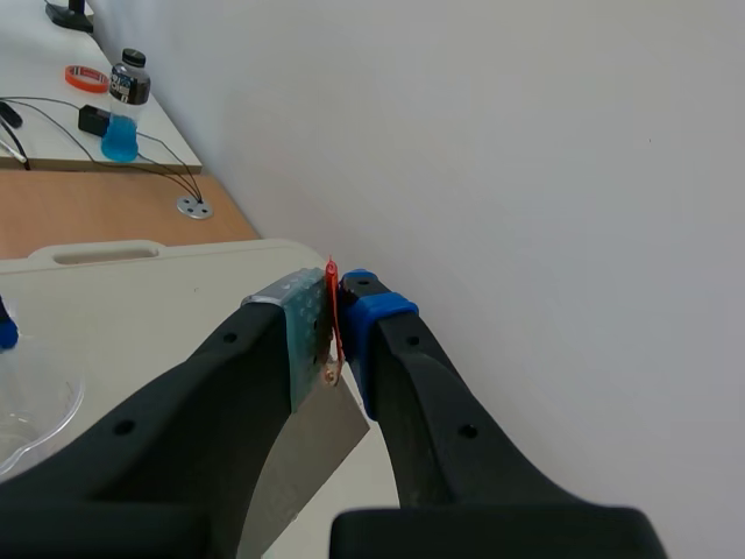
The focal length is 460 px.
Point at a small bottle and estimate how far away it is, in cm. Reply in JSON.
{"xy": [128, 87], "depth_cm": 84.6}
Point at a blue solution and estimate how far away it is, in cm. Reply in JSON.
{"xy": [120, 139], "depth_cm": 92.6}
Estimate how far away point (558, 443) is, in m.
0.596
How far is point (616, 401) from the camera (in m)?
0.539
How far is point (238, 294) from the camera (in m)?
0.541
